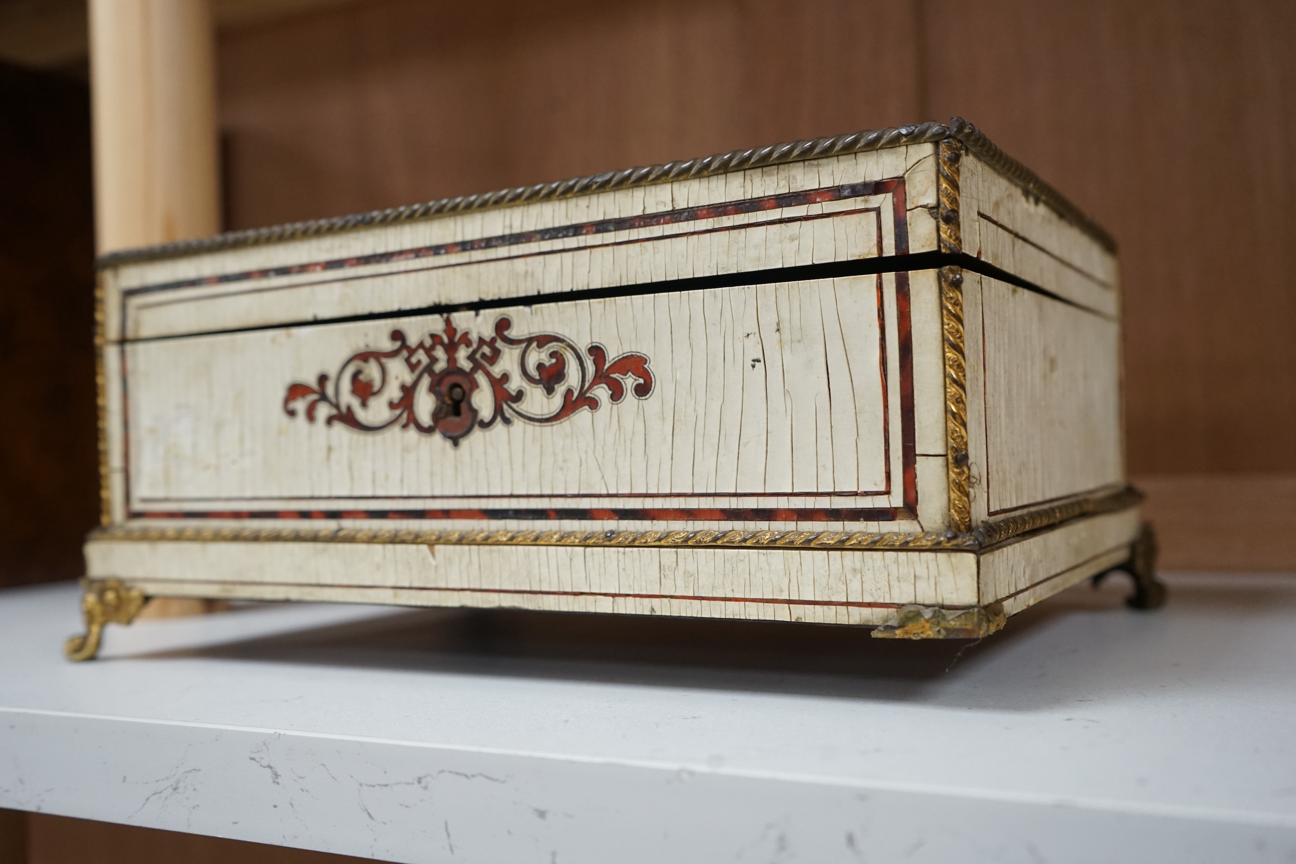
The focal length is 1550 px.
[request] Report the longest visible dimension of the gilt metal rope molding @ (648, 535).
[reply] About 30 cm
[request] real length of the box base molding @ (634, 576)?
[reply] About 30 cm
[request] Confirm or deny: the scroll shaped foot @ (1141, 571) is wider than 4 cm. (yes/no)
[reply] No
[request] The lidded box @ (636, 399) — how long is it?
[reply] About 29 cm
[request] Guess the length of the tarnished metal trim @ (640, 179).
[reply] About 27 cm
[request] i need the depth for the gilt metal rope molding @ (648, 535)
[reply] About 43 cm
